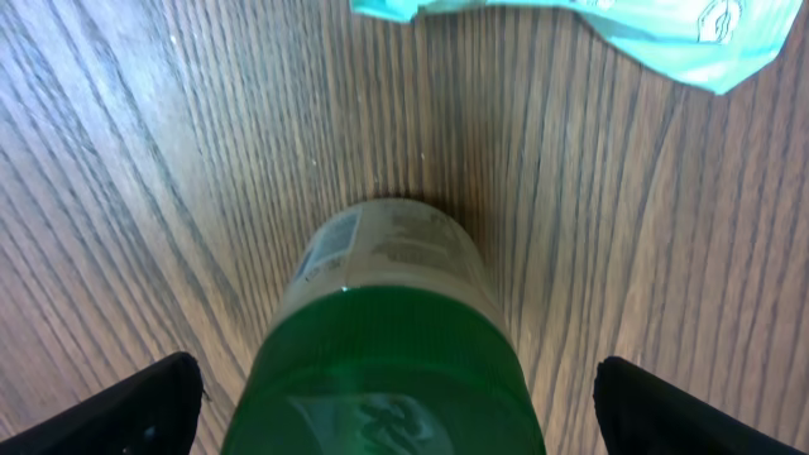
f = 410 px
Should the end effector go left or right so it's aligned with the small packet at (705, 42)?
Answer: right
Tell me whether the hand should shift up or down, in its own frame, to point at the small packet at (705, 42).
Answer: up
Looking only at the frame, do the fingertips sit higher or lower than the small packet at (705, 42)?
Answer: lower
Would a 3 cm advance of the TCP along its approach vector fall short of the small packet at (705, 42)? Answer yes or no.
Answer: yes
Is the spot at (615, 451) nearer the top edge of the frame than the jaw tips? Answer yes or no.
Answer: no
